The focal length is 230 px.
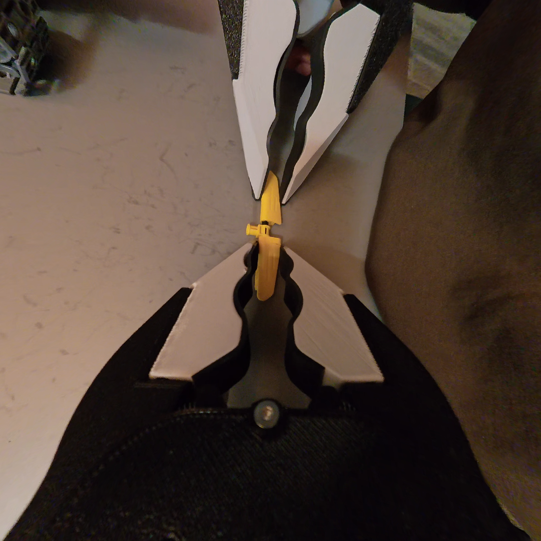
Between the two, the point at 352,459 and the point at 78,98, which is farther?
the point at 78,98

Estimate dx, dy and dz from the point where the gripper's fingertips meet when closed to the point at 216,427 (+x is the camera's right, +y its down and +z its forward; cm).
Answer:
(-1.2, 4.9, -10.3)

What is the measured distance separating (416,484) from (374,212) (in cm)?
17.8

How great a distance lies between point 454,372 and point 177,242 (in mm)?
172

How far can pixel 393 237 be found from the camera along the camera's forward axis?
15.9 centimetres

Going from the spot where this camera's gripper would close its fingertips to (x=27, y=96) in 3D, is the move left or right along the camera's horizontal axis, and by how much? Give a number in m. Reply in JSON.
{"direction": "left", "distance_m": 0.147}

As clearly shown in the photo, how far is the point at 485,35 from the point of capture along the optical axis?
0.520 feet

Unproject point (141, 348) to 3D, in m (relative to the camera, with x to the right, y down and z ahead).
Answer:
(-0.040, 0.024, 0.071)

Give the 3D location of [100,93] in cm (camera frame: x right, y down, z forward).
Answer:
(-11.2, -11.6, 14.9)

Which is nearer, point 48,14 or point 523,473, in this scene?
point 523,473

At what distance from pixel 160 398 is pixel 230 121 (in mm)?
183

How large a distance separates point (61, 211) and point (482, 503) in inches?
7.70

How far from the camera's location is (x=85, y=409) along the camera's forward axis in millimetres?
56

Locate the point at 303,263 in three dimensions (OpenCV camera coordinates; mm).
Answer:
(17, -3, 115)

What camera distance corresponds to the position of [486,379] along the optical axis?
111mm

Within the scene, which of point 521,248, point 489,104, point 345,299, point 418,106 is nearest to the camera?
point 345,299

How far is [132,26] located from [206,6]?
2.61 inches

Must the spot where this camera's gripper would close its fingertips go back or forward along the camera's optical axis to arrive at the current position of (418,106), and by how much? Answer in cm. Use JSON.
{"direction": "forward", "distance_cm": 5.7}

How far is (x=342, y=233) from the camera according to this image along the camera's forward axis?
0.570 feet

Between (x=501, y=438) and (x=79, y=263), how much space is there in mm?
227

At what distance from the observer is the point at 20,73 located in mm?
123

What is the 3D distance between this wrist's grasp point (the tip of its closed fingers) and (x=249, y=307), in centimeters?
4.1

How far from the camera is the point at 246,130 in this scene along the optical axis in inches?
5.11

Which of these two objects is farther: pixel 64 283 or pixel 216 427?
pixel 64 283

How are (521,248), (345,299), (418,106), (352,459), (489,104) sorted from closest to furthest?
(352,459) < (345,299) < (521,248) < (489,104) < (418,106)

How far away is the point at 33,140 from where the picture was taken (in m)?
0.133

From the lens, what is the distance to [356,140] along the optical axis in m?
0.199
